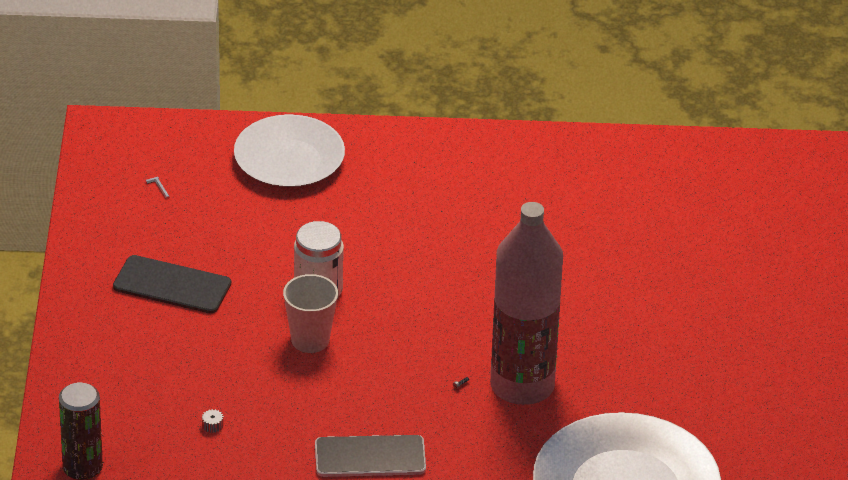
Give the depth of the gear seen at x=212, y=421 relative to the camera.
Options: 7.8 ft | 16.4 ft
Answer: 16.4 ft
Tell me the distance from the viewpoint to the point at x=476, y=353.
Options: 16.9 ft | 27.4 ft
Answer: 16.9 ft
Find the depth of the plate seen at x=289, y=150.
Options: 17.9 ft | 33.7 ft
Answer: 17.9 ft
Which one's further back, the point at x=24, y=296 or the can seen at x=80, y=431?
Options: the can seen at x=80, y=431 | the point at x=24, y=296
Answer: the point at x=24, y=296
